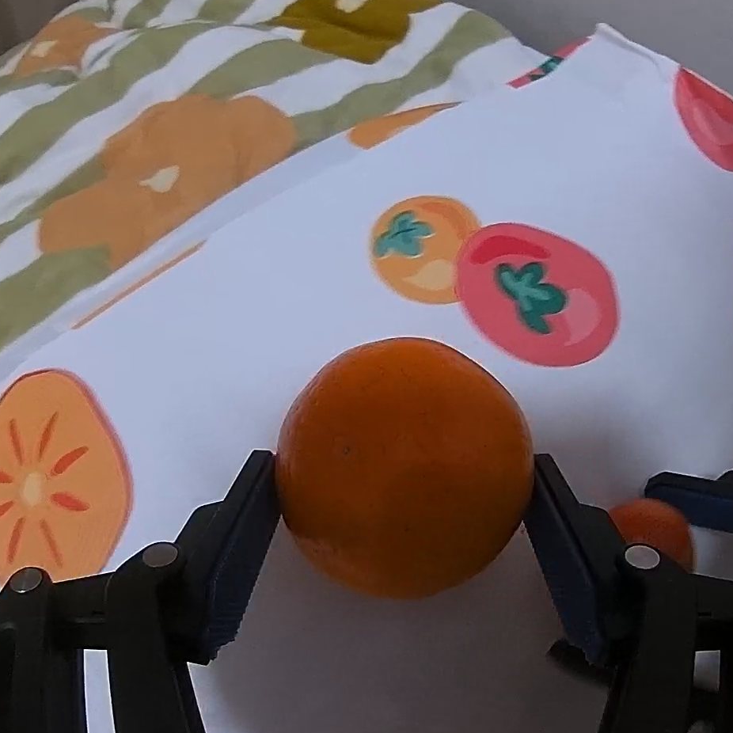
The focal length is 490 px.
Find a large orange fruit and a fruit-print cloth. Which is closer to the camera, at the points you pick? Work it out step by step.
Large orange fruit: pixel (404, 475), depth ≈ 9.1 cm
Fruit-print cloth: pixel (228, 50), depth ≈ 47.9 cm
Comparison: 9.1 < 47.9
Closer: large orange fruit
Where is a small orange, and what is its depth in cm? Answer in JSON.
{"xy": [645, 522], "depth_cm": 10.6}
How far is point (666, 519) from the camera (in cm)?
10.6
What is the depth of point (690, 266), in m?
0.18
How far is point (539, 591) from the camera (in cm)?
12.3
